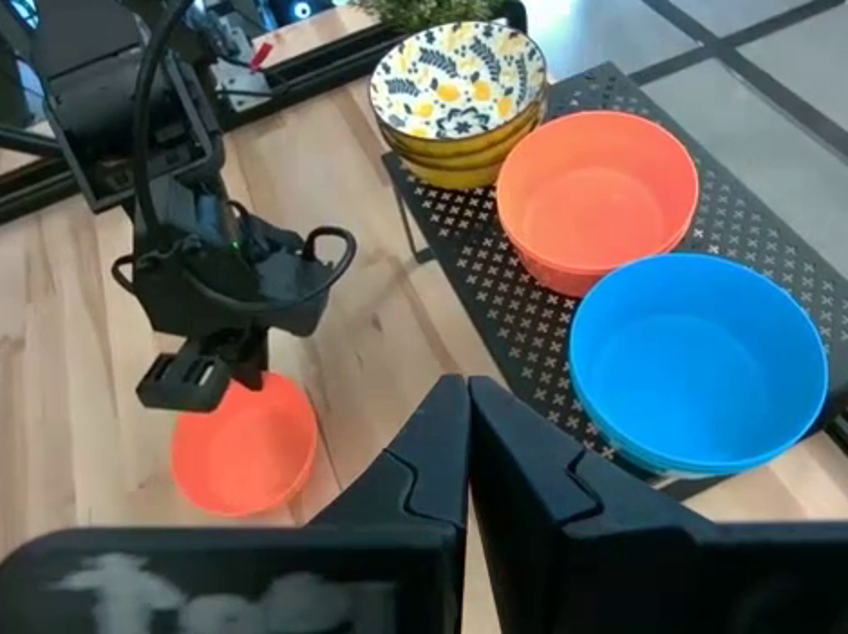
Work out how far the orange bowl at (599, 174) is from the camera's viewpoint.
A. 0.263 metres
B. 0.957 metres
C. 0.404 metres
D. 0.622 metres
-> C
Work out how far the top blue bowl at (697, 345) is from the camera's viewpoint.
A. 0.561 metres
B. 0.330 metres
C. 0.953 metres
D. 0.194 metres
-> B
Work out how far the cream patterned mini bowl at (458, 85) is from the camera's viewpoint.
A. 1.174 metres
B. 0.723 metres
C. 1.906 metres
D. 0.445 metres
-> D
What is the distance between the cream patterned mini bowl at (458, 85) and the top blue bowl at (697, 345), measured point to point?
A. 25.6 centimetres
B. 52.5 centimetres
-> A
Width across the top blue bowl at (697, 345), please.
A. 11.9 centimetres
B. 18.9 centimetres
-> A
